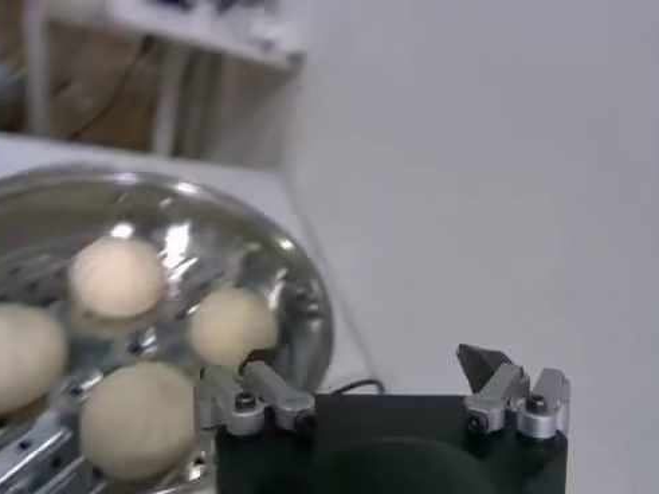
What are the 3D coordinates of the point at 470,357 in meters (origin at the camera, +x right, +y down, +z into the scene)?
(0.067, 0.052, 0.203)

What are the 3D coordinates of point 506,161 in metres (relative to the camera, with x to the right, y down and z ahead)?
(0.177, -0.085, 0.428)

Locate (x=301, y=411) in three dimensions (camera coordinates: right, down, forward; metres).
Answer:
(-0.009, 0.054, 0.145)

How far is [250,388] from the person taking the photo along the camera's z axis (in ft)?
0.549

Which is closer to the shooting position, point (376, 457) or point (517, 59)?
point (376, 457)

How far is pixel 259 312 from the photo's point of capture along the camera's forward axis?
383mm

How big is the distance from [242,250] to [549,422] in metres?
0.357

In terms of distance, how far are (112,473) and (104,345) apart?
109 mm

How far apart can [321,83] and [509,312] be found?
0.578 metres

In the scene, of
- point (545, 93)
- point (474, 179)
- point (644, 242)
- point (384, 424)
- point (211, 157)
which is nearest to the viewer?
point (384, 424)

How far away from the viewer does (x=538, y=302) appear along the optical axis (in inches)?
15.25

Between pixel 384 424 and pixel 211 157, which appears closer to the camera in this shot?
pixel 384 424

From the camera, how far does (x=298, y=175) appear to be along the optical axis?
0.895 meters

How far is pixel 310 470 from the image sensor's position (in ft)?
0.415

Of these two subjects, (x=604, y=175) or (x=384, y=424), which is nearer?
(x=384, y=424)

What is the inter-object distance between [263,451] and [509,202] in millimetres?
366

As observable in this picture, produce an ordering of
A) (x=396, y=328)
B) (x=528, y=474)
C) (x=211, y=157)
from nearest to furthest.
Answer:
(x=528, y=474)
(x=396, y=328)
(x=211, y=157)

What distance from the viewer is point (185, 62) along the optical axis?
1483 mm

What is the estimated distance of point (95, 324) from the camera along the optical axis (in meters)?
0.374

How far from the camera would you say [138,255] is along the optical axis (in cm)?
38.9

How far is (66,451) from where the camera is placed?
11.59 inches

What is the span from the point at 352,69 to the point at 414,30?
0.160 metres

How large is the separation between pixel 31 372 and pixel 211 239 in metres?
0.206
